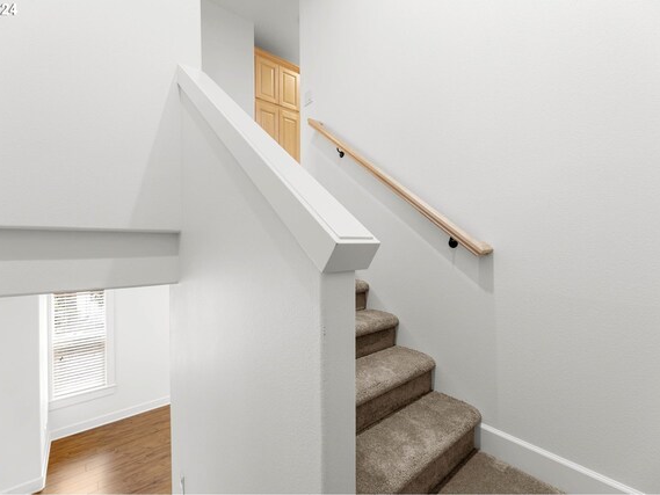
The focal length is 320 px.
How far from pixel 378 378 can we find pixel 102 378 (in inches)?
172

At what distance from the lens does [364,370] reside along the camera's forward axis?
1508 millimetres

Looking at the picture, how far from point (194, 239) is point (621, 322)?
1.62 meters

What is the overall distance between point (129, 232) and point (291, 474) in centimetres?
110

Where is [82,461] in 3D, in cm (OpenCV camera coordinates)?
(-266, 231, 352)

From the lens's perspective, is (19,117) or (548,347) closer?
(19,117)

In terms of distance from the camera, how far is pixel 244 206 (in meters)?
0.89

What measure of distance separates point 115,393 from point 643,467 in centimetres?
518

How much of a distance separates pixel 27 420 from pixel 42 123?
3.34 m

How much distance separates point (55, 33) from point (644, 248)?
7.13 feet

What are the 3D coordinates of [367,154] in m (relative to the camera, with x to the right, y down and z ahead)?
(0.25, -0.61, 2.12)

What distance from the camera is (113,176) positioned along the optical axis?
48.2 inches

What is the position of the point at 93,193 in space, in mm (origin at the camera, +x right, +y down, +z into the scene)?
(-861, -198, 1189)

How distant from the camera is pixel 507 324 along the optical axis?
56.7 inches

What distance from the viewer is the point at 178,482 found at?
5.15 ft

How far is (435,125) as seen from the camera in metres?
1.74

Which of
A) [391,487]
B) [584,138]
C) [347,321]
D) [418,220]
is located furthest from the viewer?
[418,220]

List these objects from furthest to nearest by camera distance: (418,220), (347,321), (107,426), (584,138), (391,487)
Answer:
(107,426) → (418,220) → (584,138) → (391,487) → (347,321)

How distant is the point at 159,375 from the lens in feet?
15.4

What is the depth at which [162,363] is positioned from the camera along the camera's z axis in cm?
471

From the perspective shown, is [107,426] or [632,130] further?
[107,426]

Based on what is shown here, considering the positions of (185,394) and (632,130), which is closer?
(632,130)

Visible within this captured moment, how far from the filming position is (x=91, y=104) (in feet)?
3.86
